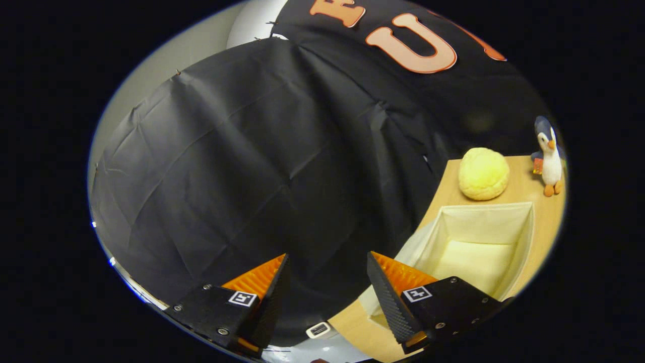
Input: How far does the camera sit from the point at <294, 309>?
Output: around 22.6 inches
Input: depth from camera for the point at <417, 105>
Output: around 24.4 inches
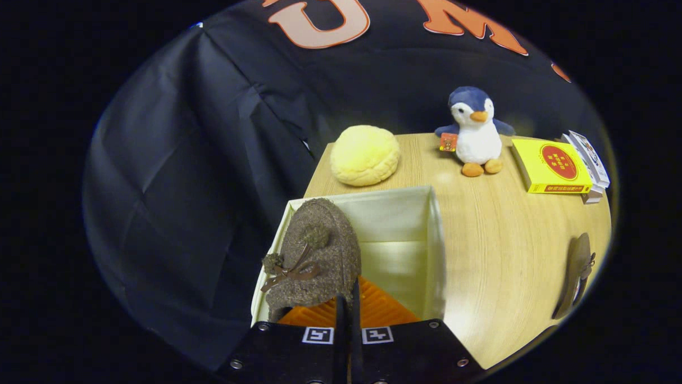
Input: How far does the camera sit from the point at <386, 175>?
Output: around 16.0 inches
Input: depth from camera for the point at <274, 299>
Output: around 4.0 inches
